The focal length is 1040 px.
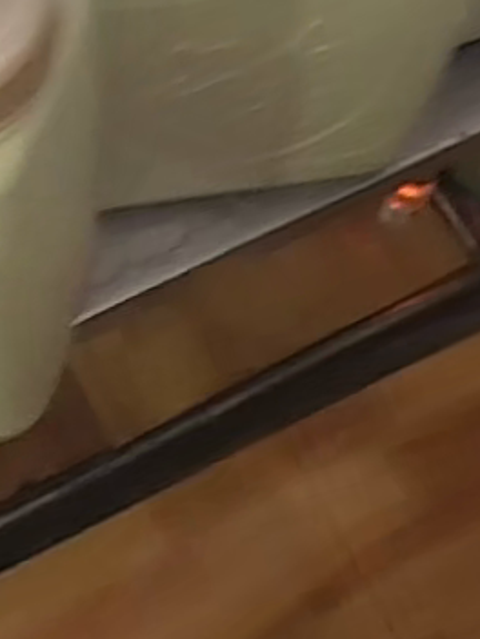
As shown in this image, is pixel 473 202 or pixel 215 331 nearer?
pixel 215 331

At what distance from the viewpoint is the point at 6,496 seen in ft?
4.43

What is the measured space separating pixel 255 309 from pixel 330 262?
13.0 centimetres

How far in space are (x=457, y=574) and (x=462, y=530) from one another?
0.06m

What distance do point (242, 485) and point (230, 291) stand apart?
257 millimetres

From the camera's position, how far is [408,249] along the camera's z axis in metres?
1.53

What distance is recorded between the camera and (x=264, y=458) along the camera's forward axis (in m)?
1.35

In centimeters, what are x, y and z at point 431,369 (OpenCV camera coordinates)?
(25.1, 6.3, 141.5)

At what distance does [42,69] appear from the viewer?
387 millimetres

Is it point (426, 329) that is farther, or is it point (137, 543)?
point (426, 329)

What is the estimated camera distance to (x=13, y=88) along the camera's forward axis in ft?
1.23

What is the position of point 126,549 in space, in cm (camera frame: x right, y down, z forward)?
(-14.0, 27.8, 129.7)

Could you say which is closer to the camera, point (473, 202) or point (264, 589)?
point (264, 589)

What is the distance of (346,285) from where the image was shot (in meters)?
1.50

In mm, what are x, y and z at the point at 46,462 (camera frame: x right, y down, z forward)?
(-252, 184, 1360)

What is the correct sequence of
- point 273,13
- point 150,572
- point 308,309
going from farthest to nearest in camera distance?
point 308,309
point 150,572
point 273,13

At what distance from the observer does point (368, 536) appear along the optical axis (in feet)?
4.46

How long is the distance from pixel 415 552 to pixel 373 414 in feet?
0.58

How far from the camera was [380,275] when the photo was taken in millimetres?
1513

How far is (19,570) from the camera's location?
125.2 centimetres

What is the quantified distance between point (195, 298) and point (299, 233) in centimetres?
17.3

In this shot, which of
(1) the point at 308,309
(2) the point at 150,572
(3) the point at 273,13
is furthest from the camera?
(1) the point at 308,309

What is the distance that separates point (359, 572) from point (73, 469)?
379 millimetres
